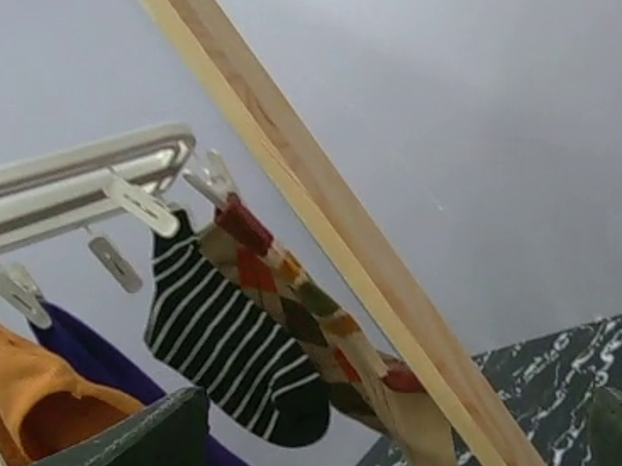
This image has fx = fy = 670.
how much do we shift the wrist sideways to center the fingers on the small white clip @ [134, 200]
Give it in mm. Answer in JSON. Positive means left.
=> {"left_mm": 179}
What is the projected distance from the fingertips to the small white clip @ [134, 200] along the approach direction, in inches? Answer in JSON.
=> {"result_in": 11}
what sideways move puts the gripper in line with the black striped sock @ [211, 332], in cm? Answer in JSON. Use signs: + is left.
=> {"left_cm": 13}
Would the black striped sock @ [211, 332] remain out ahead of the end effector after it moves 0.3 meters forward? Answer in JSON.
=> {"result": false}
